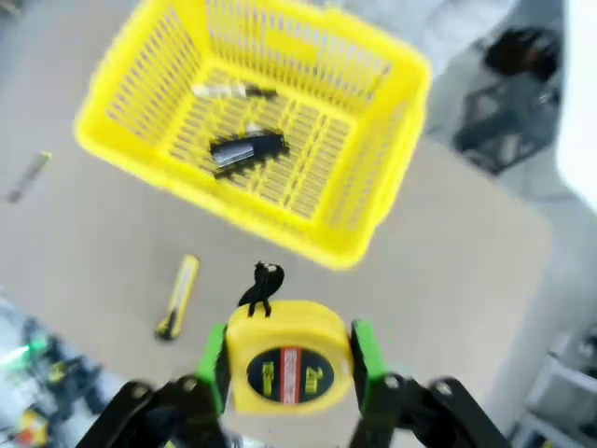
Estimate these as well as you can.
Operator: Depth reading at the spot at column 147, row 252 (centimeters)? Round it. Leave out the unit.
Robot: 44
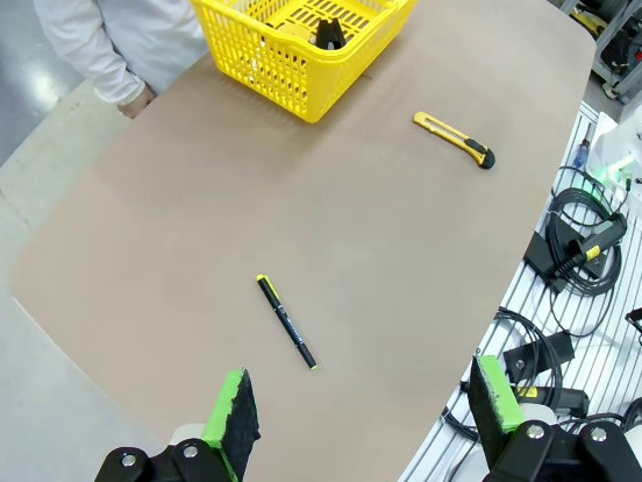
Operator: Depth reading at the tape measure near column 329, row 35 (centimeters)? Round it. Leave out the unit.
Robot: 61
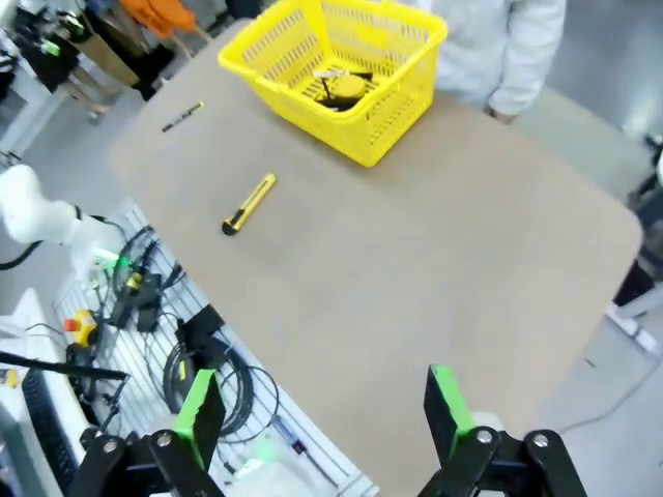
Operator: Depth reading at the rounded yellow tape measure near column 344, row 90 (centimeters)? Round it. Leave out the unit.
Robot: 67
